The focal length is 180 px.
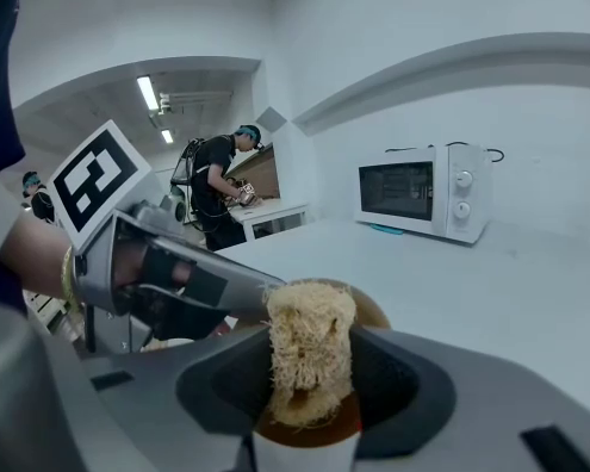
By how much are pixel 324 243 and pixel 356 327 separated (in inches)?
18.13

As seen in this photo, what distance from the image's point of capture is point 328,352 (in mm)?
83

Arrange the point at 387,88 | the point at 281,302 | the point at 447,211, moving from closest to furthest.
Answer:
the point at 281,302
the point at 447,211
the point at 387,88

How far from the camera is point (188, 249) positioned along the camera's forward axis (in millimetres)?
116

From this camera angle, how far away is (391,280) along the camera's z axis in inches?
12.25

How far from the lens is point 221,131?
400.4cm

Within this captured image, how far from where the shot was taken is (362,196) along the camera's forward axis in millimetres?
609

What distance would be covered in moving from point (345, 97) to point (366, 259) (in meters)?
1.138

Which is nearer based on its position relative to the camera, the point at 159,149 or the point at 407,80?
the point at 407,80

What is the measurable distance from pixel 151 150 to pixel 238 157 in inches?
115.14

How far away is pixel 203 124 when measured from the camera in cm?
426.6

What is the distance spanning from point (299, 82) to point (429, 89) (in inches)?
39.12

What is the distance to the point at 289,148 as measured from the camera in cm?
152.3

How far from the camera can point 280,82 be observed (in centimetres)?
129.6

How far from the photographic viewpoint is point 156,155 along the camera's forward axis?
3994 mm

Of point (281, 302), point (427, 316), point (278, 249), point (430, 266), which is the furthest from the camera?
point (278, 249)

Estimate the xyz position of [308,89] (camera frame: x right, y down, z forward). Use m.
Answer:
(0.078, -1.101, 1.132)

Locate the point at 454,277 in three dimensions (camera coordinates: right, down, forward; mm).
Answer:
(303, 80, 264)

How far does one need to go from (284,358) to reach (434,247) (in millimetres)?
473

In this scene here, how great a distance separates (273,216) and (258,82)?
1339 millimetres

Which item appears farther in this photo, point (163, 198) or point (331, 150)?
point (331, 150)

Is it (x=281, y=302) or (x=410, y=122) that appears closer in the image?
(x=281, y=302)

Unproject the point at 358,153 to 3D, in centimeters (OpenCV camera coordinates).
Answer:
(42.7, -57.3, 112.2)
